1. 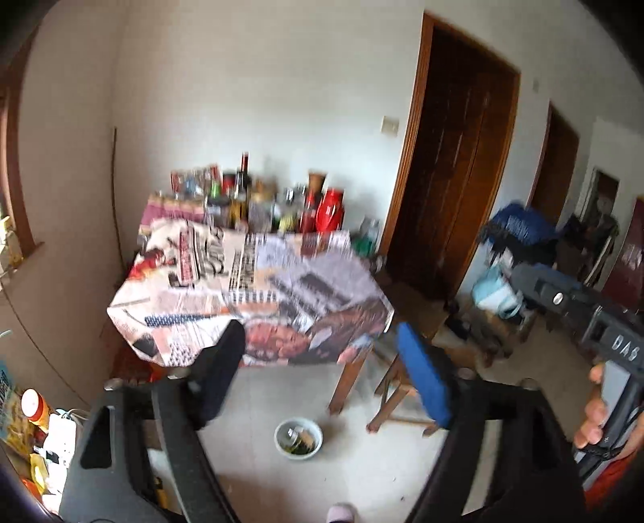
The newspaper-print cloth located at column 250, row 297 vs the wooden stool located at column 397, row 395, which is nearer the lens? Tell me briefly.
The newspaper-print cloth, I think.
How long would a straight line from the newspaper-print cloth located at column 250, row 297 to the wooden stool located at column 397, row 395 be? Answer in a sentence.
They're about 0.634 meters apart.
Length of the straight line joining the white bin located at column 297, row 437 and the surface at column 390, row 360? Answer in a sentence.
I'd say 0.723 meters.
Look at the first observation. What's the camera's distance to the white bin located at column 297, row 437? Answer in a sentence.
The white bin located at column 297, row 437 sits about 0.838 meters away.
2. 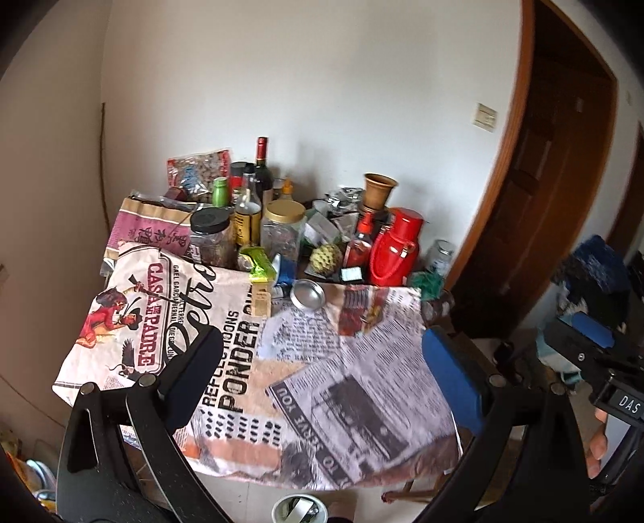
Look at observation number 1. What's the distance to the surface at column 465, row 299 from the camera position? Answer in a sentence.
The surface at column 465, row 299 sits about 1.876 meters away.
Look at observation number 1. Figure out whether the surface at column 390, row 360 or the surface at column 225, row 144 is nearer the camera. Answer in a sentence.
The surface at column 225, row 144 is nearer the lens.
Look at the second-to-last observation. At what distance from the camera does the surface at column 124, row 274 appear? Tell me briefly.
About 1.105 meters.
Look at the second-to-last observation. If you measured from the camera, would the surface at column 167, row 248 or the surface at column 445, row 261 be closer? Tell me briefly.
Looks like the surface at column 167, row 248.
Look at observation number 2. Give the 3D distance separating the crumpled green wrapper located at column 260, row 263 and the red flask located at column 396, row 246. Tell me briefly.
Just about 0.298 meters.
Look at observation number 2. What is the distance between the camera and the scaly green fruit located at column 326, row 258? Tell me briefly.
About 0.589 meters from the camera.
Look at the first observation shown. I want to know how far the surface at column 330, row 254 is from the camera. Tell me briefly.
Roughly 0.886 meters.
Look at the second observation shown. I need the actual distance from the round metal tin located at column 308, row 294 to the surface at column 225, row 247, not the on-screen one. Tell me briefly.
Approximately 0.222 meters.
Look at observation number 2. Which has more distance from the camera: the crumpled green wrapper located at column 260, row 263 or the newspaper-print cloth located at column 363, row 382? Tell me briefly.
Farther: the crumpled green wrapper
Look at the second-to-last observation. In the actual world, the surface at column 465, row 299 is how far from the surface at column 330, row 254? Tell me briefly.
Close to 1.611 meters.
